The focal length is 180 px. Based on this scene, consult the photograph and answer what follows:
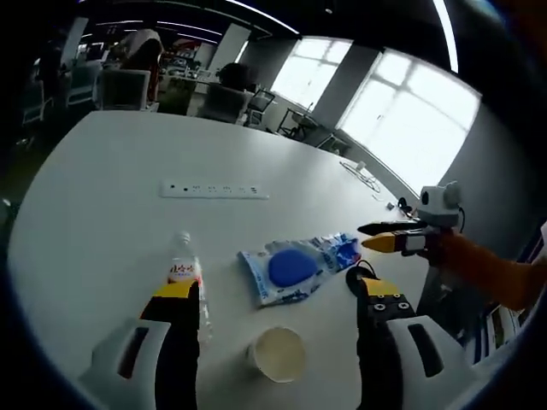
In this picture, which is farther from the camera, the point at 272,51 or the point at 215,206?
the point at 272,51

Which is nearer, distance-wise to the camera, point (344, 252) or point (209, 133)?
point (344, 252)

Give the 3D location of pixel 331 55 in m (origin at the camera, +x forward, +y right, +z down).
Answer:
(2.554, 1.055, -2.949)

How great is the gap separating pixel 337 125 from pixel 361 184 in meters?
1.846

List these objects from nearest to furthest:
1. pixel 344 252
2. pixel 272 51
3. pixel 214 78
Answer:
pixel 344 252, pixel 214 78, pixel 272 51

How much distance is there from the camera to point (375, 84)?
203.4 centimetres

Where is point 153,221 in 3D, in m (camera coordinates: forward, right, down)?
(0.286, -0.240, 0.035)

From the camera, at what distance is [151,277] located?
213 millimetres

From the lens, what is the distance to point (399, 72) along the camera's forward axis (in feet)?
5.469

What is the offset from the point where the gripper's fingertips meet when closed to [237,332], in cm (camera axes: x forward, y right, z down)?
(9.1, -5.9, 14.3)

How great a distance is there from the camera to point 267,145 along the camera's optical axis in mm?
885

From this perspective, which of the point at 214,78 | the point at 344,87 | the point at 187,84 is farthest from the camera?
the point at 214,78

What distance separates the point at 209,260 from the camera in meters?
0.293

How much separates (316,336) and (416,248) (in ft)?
0.744

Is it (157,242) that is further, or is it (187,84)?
(187,84)

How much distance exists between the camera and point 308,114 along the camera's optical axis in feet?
9.827

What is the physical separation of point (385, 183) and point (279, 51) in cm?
431.3

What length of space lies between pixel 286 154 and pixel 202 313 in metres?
0.841

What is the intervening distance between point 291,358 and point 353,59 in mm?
3578

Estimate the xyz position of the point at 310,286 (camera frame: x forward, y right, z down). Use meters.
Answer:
(0.328, 0.065, 0.165)

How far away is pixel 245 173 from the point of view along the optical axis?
57.3cm

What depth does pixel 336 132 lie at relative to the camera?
2.630 metres

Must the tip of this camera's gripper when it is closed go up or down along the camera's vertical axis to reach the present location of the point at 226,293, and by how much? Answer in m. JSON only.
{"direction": "down", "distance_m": 0.096}

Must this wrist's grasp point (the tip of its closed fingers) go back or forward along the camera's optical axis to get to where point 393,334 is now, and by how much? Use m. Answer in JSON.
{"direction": "back", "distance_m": 0.074}

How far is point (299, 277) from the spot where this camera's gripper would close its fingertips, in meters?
0.234

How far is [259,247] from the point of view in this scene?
1.199ft

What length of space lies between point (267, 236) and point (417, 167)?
2.277m
